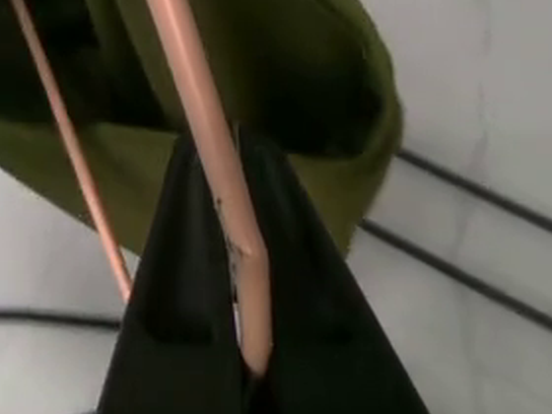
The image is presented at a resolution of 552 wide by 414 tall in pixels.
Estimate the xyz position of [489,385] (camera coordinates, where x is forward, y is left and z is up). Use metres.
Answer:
(1.052, -0.317, -0.269)

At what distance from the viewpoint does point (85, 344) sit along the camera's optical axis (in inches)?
43.63

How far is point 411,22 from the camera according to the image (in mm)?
1250

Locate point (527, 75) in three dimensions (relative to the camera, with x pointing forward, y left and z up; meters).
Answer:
(1.198, -0.437, 0.234)

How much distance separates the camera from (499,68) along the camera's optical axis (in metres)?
1.206

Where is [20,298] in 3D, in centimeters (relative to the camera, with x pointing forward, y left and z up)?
(114.1, 47.5, -17.3)

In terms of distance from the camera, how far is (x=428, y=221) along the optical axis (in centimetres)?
113.4

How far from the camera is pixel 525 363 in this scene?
41.63 inches

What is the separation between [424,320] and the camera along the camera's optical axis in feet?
3.567

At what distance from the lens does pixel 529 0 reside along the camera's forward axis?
1.238 metres

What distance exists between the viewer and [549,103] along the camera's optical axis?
3.875ft

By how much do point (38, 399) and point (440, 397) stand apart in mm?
664

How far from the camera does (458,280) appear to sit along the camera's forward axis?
1098 millimetres

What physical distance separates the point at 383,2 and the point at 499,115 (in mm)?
308
